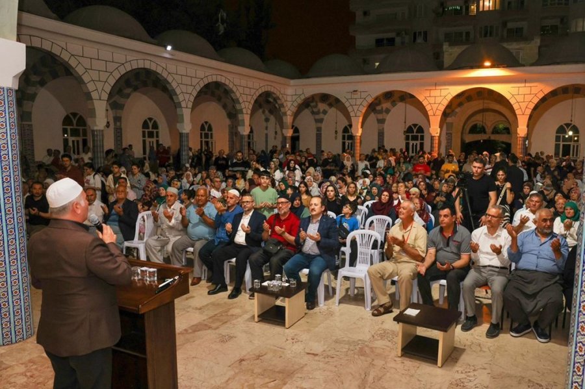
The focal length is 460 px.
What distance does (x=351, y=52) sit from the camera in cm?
3138

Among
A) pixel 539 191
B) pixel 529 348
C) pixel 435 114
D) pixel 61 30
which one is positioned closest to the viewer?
pixel 529 348

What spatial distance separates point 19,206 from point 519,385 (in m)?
4.92

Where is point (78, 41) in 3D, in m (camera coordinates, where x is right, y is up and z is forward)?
(-5.40, 3.88, 11.59)

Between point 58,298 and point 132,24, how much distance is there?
14.7 metres

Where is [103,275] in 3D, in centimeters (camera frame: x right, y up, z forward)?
(-106, -45, 255)

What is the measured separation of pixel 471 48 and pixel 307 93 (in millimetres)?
7273

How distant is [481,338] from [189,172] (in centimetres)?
773

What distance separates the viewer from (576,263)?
3.07 m

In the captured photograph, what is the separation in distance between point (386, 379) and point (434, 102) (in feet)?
51.7

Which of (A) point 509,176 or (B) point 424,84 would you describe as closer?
(A) point 509,176

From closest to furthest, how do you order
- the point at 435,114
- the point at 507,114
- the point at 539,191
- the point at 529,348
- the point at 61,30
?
the point at 529,348
the point at 539,191
the point at 61,30
the point at 435,114
the point at 507,114

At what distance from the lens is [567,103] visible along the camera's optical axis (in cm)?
1970

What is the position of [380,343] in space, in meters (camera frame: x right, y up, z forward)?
(0.90, -1.52, 4.66)

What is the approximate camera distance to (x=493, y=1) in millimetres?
27719

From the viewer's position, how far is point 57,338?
259 centimetres

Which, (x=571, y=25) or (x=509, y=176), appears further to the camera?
(x=571, y=25)

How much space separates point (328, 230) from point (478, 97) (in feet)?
59.1

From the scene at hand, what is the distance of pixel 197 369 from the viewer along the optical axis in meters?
4.15

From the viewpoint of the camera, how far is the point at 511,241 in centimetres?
496

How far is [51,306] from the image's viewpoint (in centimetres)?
264

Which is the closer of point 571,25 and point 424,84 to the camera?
point 424,84

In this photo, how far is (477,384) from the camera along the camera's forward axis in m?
3.88
